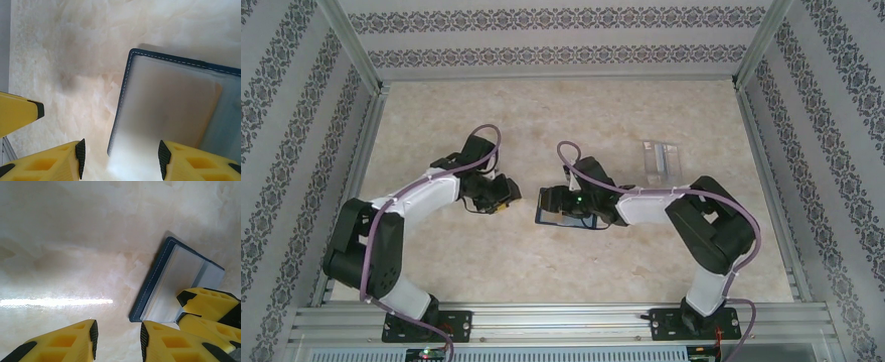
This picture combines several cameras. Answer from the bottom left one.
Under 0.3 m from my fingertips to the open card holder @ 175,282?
Yes
